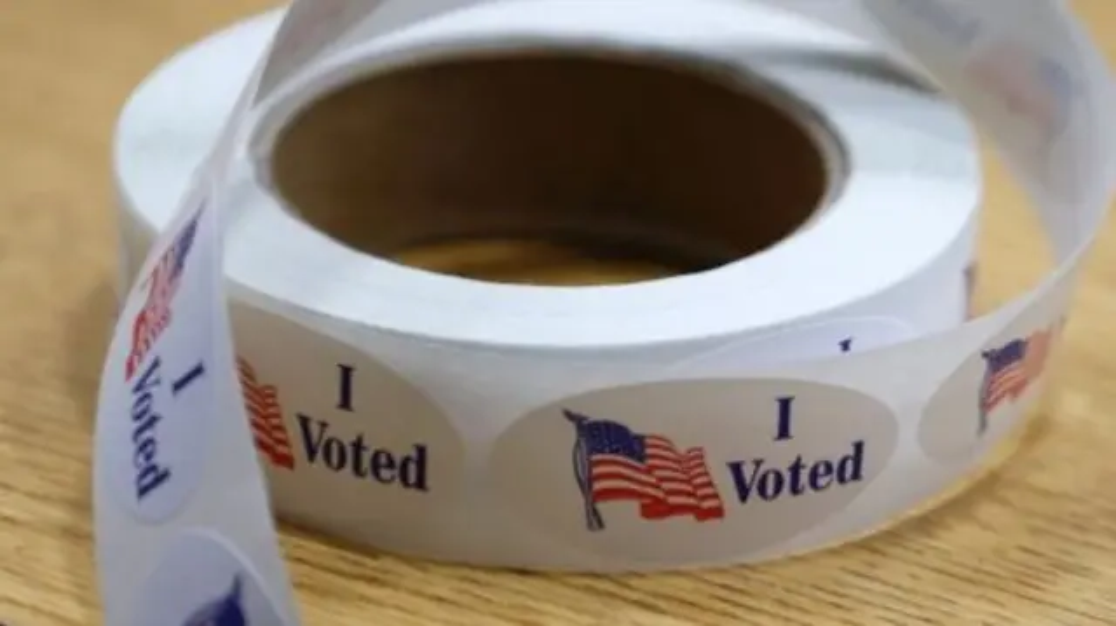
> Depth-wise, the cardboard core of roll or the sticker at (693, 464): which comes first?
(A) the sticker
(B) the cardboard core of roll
A
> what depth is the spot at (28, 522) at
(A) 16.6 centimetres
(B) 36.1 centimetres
B
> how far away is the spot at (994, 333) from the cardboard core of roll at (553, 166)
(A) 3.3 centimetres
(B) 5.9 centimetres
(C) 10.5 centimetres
C
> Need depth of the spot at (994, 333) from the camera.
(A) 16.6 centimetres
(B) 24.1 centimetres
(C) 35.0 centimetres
C
